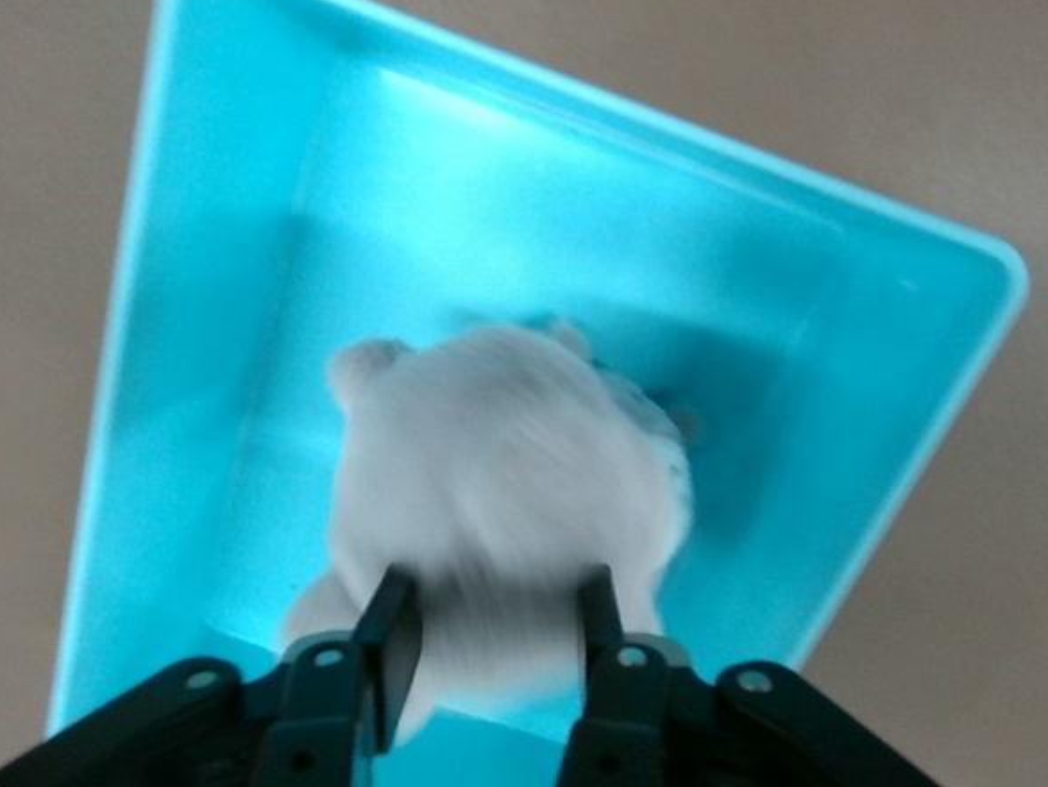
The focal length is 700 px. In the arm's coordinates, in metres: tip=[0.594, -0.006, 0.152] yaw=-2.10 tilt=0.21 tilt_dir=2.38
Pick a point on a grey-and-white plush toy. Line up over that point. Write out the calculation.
Grey-and-white plush toy: at (508, 465)
Spot straight below the gripper: (496, 627)
Error right in the picture ≈ 0.004 m
Error up in the picture ≈ 0.042 m
Picture right, in the arm's axes = (cos(yaw), sin(yaw)) = (cos(-2.10), sin(-2.10)) = (-0.505, -0.863)
Picture up, in the arm's axes = (-sin(yaw), cos(yaw)) = (0.863, -0.505)
Move = error right × picture right + error up × picture up = 0.004 × (-0.505, -0.863) + 0.042 × (0.863, -0.505) = (0.034, -0.025) m
Goal = tip + move = (0.594, -0.006) + (0.034, -0.025) = (0.628, -0.031) m
Distance to move = √(0.034² + (-0.025)²) = 0.042 m
Lined up to begin with (within 0.02 m)? 0.042 ≥ 0.02, so no
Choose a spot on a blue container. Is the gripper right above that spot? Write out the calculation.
Blue container: at (353, 170)
Spot straight below the gripper: (496, 627)
Error right in the picture ≈ -0.072 m
Error up in the picture ≈ 0.104 m
Picture right, in the arm's axes = (cos(yaw), sin(yaw)) = (cos(-2.10), sin(-2.10)) = (-0.505, -0.863)
Picture up, in the arm's axes = (-sin(yaw), cos(yaw)) = (0.863, -0.505)
Move = error right × picture right + error up × picture up = -0.072 × (-0.505, -0.863) + 0.104 × (0.863, -0.505) = (0.126, 0.010) m
Goal = tip + move = (0.594, -0.006) + (0.126, 0.010) = (0.720, 0.004) m
Distance to move = √(0.126² + 0.010²) = 0.126 m
Lined up (within 0.02 m)? 0.126 ≥ 0.02, so no
